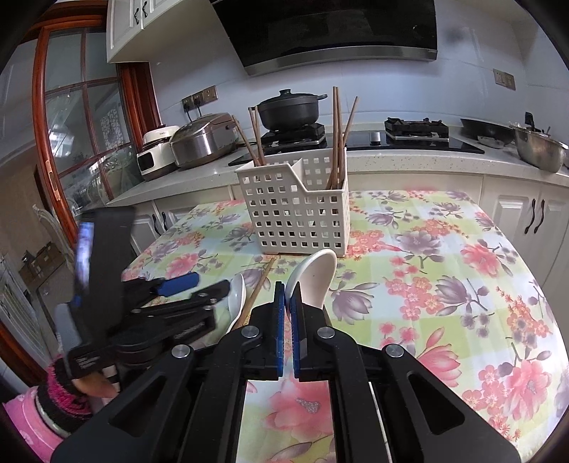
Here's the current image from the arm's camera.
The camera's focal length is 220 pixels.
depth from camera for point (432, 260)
10.7 in
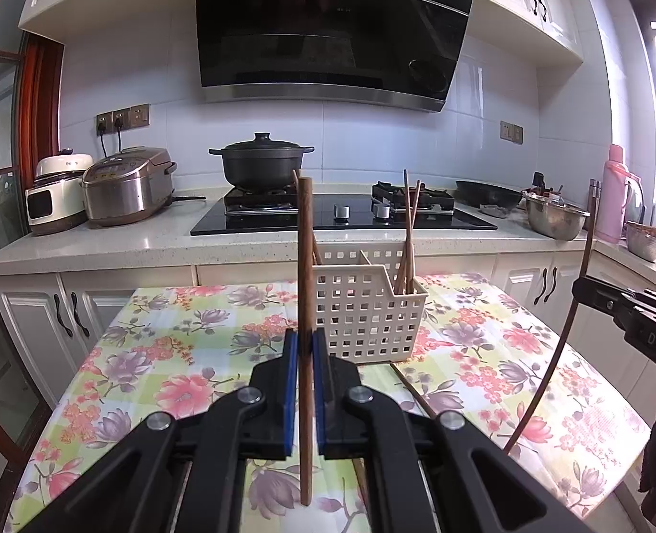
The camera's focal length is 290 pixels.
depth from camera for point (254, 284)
23.5 in
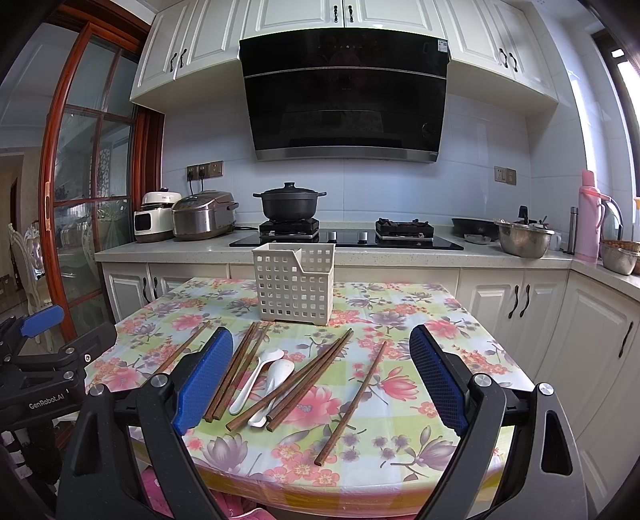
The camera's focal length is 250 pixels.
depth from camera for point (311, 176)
48.7 in
